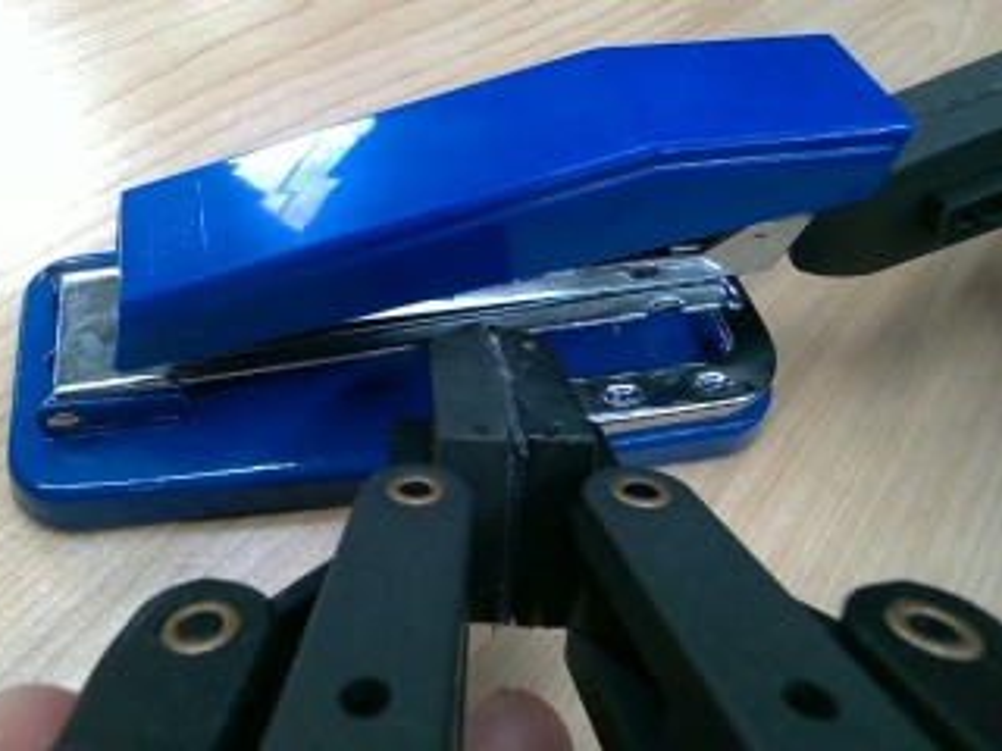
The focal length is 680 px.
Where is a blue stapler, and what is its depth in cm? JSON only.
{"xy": [443, 283], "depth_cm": 8.6}
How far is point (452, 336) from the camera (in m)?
0.10
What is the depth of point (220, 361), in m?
0.11
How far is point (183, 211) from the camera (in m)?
0.09
